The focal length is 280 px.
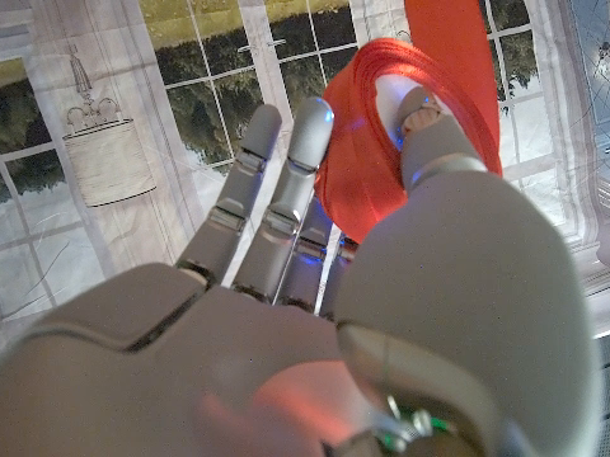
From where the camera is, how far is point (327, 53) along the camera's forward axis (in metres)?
0.512

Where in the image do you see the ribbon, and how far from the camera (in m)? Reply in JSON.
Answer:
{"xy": [384, 121], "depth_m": 0.105}

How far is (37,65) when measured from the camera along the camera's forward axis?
47.1 cm

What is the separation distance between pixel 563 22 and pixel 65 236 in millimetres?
1016

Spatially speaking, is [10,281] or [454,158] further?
[10,281]

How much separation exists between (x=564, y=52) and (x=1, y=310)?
3.752ft

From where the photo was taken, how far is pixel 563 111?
0.563 m

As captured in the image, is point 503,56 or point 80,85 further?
point 503,56

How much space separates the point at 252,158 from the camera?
128 mm

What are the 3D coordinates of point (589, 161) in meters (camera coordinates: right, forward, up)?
(0.606, 0.575, 0.131)

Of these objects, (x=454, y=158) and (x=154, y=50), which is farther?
(x=154, y=50)

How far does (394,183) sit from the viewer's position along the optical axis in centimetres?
10.1

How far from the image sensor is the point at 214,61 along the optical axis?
19.49 inches

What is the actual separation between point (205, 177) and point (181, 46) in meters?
0.198

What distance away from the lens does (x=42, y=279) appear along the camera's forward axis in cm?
50.2

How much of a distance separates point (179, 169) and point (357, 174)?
0.465m

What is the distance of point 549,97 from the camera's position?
0.559 metres

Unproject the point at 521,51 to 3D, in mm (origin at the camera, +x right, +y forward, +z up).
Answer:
(432, 550, 325)
